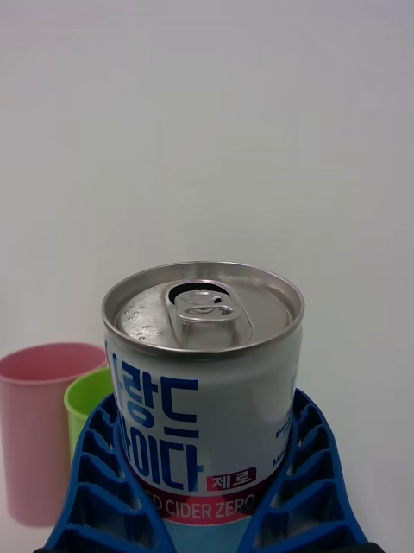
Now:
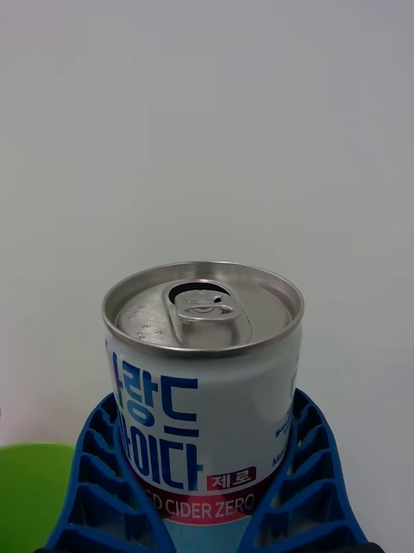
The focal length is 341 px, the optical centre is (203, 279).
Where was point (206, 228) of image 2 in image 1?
[239, 238]
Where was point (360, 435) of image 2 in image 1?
[342, 365]
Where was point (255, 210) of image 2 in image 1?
[270, 226]
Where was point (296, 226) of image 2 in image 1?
[295, 235]
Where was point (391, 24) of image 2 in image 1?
[346, 116]
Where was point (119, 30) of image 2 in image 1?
[182, 119]
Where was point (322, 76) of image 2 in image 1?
[307, 144]
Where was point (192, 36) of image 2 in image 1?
[228, 122]
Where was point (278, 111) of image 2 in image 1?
[282, 166]
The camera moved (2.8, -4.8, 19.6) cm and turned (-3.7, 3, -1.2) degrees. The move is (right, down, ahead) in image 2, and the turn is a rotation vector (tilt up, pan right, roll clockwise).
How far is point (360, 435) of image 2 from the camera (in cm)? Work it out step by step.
In image 1: (342, 365)
Lens distortion: small
Corrected for the turn = (342, 365) rotated by (3.7, -3, 1.2) degrees = (318, 343)
Disparity in y = 343 − 435 = -92 px
Pixels from centre = 343 − 279 = 64 px
Depth = (focal length × move down − pixels from centre × move ahead) / disparity = (341 × (-4.8) − 64 × 19.6) / (-92) = (-1636.8 − 1254.4) / (-92) = -2891.2 / (-92) = 31.4 cm
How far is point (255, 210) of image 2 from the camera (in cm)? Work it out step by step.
In image 1: (270, 226)
Lens distortion: small
Corrected for the turn = (270, 226) rotated by (3.7, -3, 1.2) degrees = (254, 205)
Disparity in y = 205 − 210 = -5 px, too small to triangulate
Estimated depth ≈ 32.4 cm
